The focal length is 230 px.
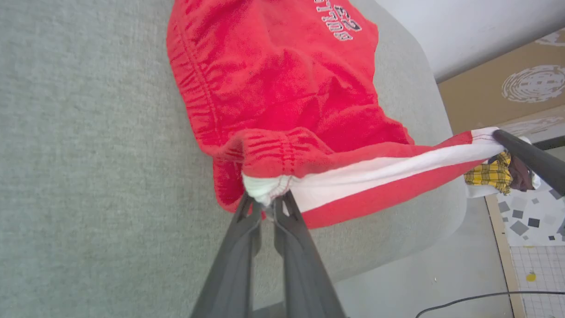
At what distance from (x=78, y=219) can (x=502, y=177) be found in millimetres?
1609

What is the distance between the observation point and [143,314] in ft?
0.442

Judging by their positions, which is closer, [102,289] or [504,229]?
[102,289]

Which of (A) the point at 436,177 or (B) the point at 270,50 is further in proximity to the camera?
(A) the point at 436,177

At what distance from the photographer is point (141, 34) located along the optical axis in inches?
5.48

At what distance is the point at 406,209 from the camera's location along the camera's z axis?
0.322m

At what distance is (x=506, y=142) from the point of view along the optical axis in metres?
0.220

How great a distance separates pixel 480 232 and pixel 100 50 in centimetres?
220.0

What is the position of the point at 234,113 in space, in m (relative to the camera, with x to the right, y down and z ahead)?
(-0.031, -0.029, 0.146)

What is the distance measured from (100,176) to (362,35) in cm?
29.9

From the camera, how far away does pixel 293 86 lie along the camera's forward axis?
0.545 ft

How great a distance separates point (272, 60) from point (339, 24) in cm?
15.6

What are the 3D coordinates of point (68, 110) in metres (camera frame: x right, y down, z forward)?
(-0.114, -0.026, 0.114)

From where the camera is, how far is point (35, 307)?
0.105 meters

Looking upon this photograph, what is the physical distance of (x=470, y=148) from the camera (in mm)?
204

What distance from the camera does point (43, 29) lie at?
11.0 cm

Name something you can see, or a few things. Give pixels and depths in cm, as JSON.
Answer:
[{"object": "yellow plaid cloth", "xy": [488, 175], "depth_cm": 120.7}]

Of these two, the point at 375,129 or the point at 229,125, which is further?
the point at 375,129
